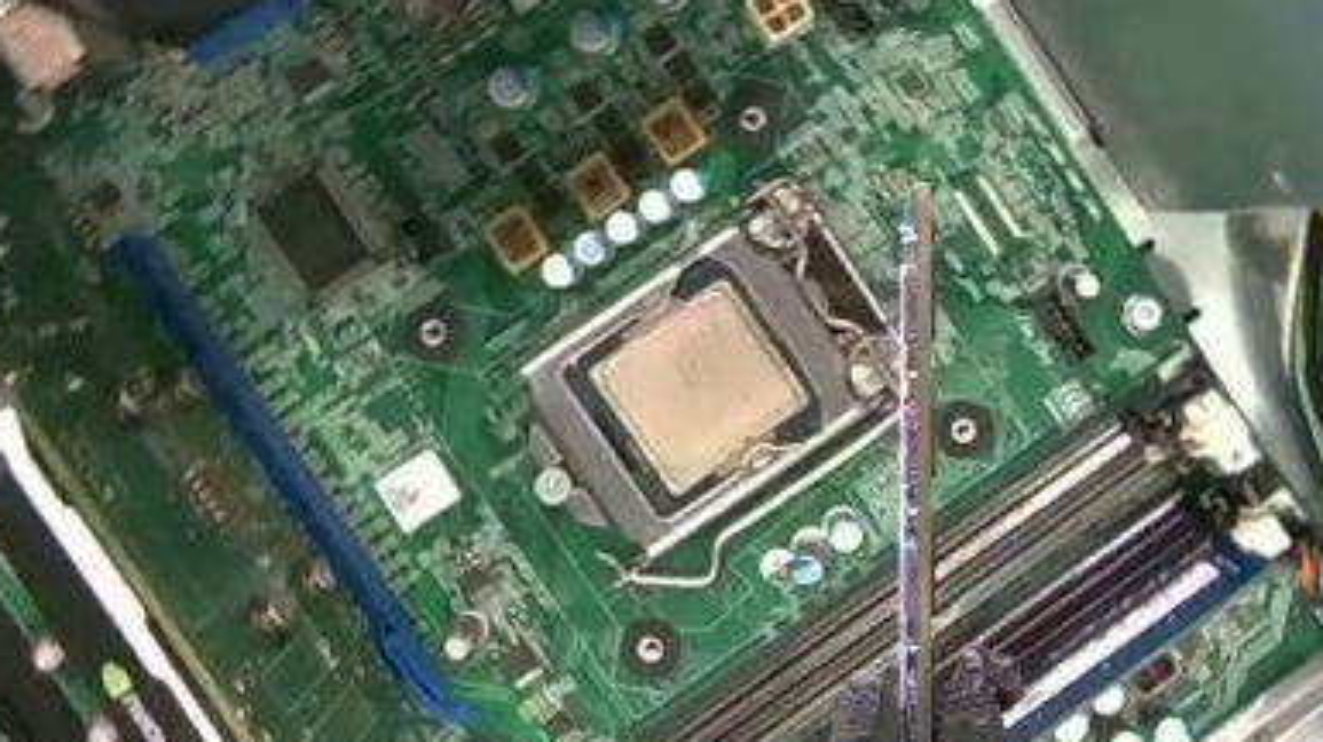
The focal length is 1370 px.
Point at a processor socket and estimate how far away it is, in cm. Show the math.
Location: (726, 376)
Edges: (577, 480), (856, 280)
Span in the image = sqrt((856 - 577)^2 + (480 - 280)^2) = 343 px
Actual span ≈ 6.6 cm
Distance from the camera = focal length * actual span / span in the image = 1370 * 6.6 / 343 = 26.4 cm
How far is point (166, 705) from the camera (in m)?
0.19
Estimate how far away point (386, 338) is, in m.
0.27
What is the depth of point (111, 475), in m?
0.20
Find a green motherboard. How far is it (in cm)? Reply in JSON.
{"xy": [489, 255], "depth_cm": 26.7}
